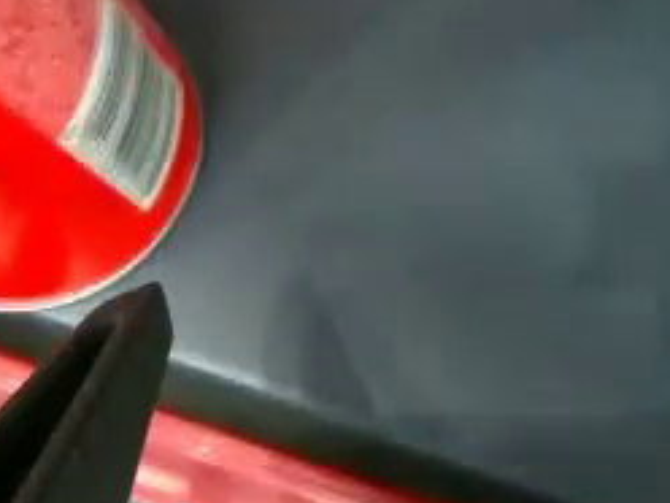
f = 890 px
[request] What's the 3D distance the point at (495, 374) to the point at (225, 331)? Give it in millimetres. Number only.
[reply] 51
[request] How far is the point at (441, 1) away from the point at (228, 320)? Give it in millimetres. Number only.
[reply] 77
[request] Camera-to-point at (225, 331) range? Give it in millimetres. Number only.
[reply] 170
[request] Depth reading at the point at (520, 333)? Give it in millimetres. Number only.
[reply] 163
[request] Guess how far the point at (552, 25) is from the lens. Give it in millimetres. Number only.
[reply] 180
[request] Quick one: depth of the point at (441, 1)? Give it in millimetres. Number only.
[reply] 185
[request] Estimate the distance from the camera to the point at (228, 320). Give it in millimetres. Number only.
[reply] 171
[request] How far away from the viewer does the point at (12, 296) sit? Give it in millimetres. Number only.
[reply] 166
